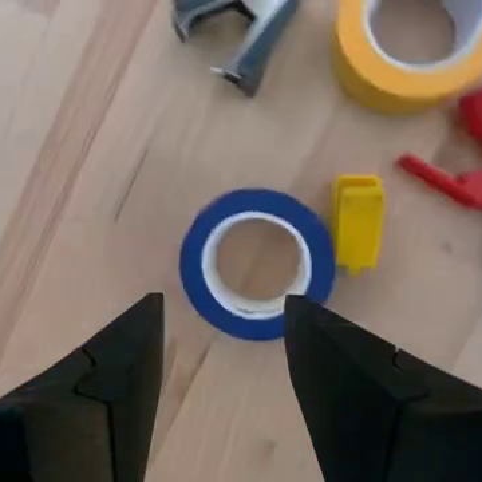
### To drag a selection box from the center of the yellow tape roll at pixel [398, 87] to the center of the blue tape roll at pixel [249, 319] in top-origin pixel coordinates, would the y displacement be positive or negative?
positive

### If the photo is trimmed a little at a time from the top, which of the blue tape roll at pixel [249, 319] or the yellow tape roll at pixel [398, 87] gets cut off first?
the yellow tape roll

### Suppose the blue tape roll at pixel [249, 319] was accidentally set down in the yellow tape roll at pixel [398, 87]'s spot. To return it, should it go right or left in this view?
left

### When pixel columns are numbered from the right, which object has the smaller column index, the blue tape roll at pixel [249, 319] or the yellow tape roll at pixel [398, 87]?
the yellow tape roll

